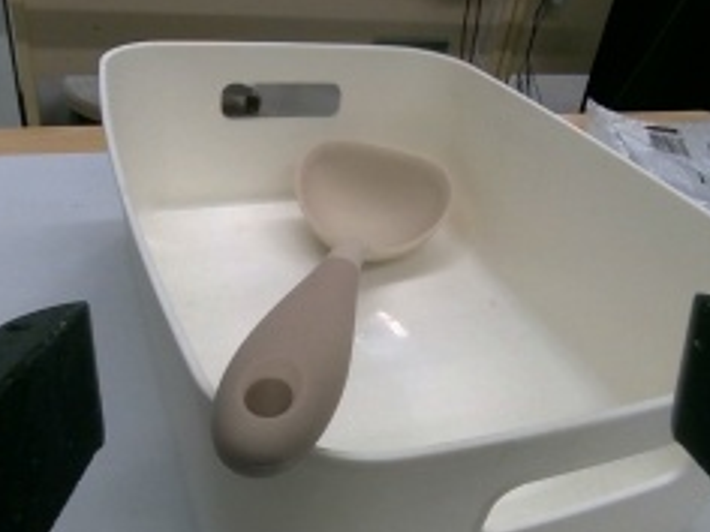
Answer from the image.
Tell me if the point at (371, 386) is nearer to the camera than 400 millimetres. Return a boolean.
True
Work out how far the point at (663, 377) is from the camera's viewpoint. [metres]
About 0.267 metres from the camera.
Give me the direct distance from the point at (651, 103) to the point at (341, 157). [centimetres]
About 138.4 centimetres.
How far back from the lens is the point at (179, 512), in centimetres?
About 21.7 centimetres from the camera.
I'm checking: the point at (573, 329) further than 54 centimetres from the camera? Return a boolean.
False
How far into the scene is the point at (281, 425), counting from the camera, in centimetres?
It's roughly 10.6 centimetres from the lens.
